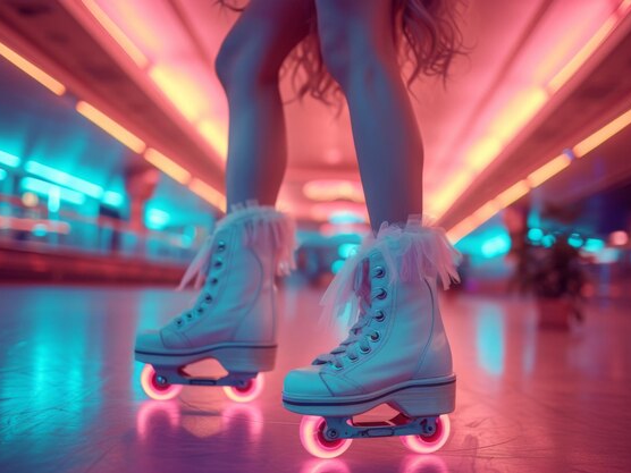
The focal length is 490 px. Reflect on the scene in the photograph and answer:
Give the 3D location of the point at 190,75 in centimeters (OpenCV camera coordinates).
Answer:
(-143, -183, 561)

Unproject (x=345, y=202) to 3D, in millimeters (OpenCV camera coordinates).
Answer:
(933, -1055, 15267)

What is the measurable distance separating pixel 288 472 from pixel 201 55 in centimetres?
499

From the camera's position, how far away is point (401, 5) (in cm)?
97

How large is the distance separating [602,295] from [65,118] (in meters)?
9.43

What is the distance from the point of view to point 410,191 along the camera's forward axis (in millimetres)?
747

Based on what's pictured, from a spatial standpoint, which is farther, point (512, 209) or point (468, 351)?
point (512, 209)

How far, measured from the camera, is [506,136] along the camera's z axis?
23.3 ft

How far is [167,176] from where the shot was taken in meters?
12.0

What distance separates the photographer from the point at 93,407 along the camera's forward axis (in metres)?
0.78

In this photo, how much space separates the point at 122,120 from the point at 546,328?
6.41 metres

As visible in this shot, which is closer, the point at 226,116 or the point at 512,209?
the point at 226,116

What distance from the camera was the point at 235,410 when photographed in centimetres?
83

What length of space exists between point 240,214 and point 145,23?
13.6ft

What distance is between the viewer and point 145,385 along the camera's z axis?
2.91ft

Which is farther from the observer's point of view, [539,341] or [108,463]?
[539,341]

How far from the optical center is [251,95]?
99 cm

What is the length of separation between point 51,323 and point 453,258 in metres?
1.88

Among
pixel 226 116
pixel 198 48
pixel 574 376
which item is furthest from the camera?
pixel 226 116

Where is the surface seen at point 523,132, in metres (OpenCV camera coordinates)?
(2.67, -1.34, 6.29)

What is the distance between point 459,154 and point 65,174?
34.1 feet

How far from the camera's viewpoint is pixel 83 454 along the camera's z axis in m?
0.57

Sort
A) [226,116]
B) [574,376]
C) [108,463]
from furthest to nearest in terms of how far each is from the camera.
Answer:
[226,116]
[574,376]
[108,463]
